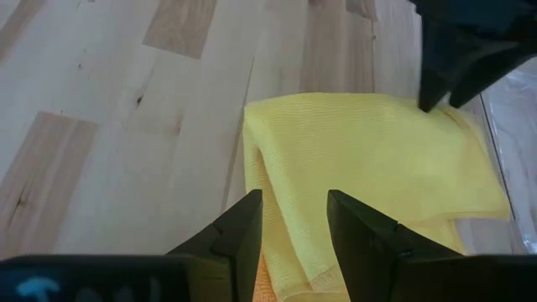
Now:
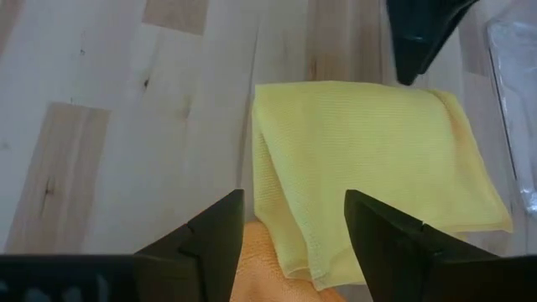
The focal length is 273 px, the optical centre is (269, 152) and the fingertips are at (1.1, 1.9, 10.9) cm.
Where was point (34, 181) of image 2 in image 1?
[8, 192]
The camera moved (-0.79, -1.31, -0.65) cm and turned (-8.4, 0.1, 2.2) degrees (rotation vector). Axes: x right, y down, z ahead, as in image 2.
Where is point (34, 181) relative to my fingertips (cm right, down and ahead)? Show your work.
Match in image 1: (8, 192)
Lens distortion: small
With the camera's turn undone = (8, 192) rotated by (8.4, -0.1, -2.2) degrees = (11, 162)
Parallax in x = 11 - 34 = -23 px
Pixels from centre = 11 - 269 = -258 px
Depth = (focal length * move right - pixels from centre * move ahead) / parallax = (273 * (-0.79) - (-258) * (-0.65)) / (-23) = (-215.67 - 167.7) / (-23) = -383.37 / (-23) = 16.7 cm
Right of the camera ≈ -14.6 cm
Down from the camera ≈ 1.8 cm
Offset = (right, down, depth) - fingertips = (-14.6, 1.8, 16.7) - (1.1, 1.9, 10.9) = (-15.7, -0.1, 5.8) cm
Between the fingers? no
